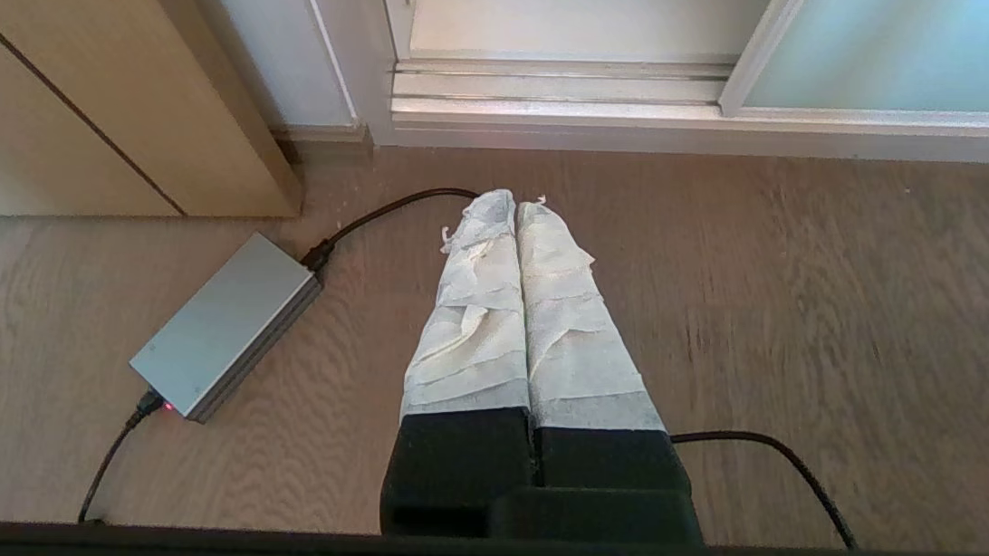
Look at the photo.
The true width of the small grey box is 4.3 in.
From where the picture was taken, the small grey box is about 26.6 in away.
From one end to the other, the small grey box is roughly 8.2 in.
